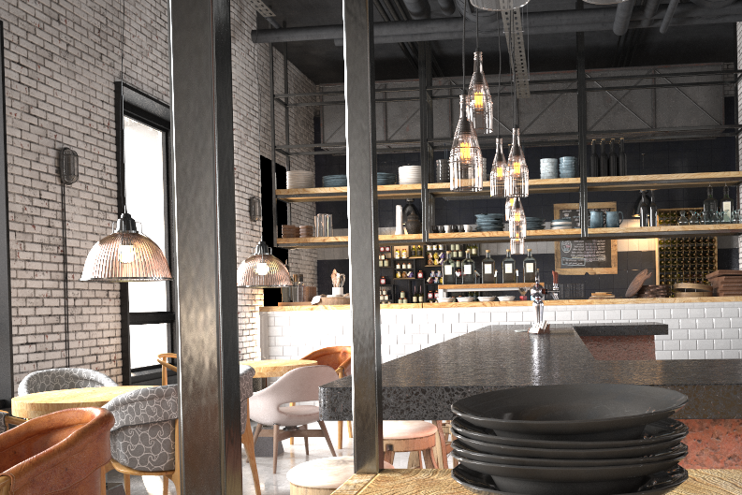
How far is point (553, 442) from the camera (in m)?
0.880
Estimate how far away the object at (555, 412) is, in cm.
91.5
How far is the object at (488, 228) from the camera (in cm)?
1019.2
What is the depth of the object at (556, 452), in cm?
91.5
